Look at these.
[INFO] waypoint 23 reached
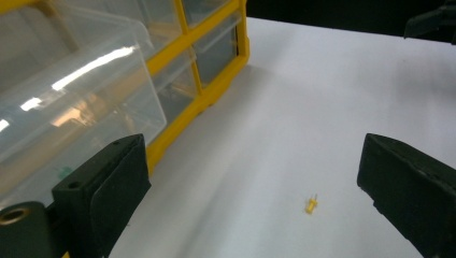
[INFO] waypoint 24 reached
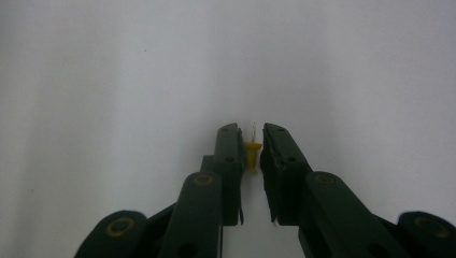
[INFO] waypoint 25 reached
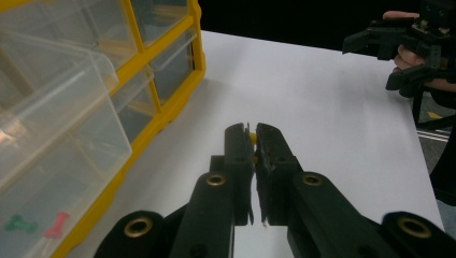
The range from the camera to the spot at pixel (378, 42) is 0.341m.
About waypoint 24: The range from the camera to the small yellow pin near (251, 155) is 0.101m.
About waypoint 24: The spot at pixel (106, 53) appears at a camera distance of 0.115m.
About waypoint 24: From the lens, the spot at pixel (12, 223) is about 0.097m away.
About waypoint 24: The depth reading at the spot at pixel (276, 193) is 0.076m.
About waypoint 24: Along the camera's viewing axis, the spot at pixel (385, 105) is 0.128m out.
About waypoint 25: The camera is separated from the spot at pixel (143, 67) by 0.271m.
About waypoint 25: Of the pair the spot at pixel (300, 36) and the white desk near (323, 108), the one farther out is the spot at pixel (300, 36).
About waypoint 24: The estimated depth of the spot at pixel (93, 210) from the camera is 0.101m.
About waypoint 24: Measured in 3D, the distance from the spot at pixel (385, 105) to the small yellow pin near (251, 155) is 0.085m.
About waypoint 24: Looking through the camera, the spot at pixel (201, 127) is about 0.114m away.
